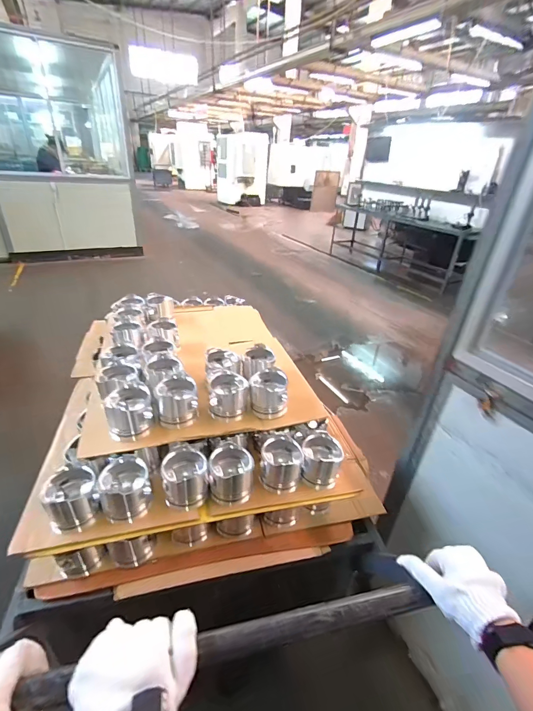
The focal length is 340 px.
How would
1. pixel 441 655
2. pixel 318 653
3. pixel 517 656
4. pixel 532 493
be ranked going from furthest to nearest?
1. pixel 318 653
2. pixel 441 655
3. pixel 532 493
4. pixel 517 656

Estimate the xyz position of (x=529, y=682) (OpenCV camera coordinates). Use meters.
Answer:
(0.285, 0.355, 0.364)

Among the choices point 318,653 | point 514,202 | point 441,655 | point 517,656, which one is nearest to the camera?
point 517,656

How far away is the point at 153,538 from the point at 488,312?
836mm

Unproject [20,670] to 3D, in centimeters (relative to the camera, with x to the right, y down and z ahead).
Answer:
(-27.2, 34.9, 37.2)

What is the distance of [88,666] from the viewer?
36.0 cm

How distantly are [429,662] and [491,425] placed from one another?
848 millimetres

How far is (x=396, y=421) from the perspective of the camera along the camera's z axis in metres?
2.073

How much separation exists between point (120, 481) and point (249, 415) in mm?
293

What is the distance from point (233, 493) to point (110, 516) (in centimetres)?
23.3

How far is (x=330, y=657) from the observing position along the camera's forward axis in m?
1.153

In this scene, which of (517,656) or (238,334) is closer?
(517,656)

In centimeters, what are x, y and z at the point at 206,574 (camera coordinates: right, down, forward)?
(-12.4, 45.2, 69.1)

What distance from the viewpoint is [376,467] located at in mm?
1802

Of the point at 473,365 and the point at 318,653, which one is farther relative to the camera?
the point at 318,653

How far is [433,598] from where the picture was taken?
17.85 inches

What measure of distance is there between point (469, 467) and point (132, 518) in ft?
2.496

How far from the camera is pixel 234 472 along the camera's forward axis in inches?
28.29

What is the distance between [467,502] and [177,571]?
0.701 m

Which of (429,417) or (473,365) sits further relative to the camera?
(429,417)

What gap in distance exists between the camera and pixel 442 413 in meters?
0.833

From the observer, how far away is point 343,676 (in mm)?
1123

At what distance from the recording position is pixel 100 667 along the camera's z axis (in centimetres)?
35.8
